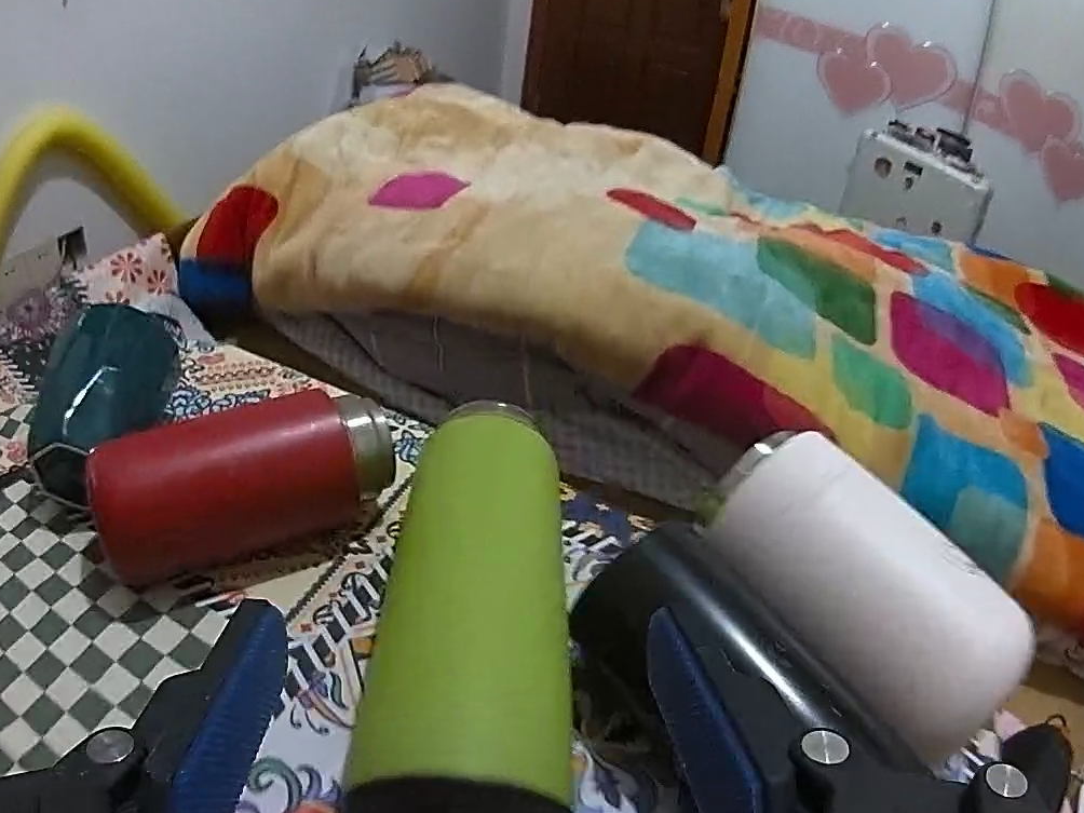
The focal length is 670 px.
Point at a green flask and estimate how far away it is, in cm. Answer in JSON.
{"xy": [469, 637], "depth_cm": 18.0}
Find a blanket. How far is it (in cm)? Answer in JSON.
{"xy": [701, 275], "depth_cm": 51.5}
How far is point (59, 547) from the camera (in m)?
0.261
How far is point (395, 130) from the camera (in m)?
0.738
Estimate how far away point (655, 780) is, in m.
0.206
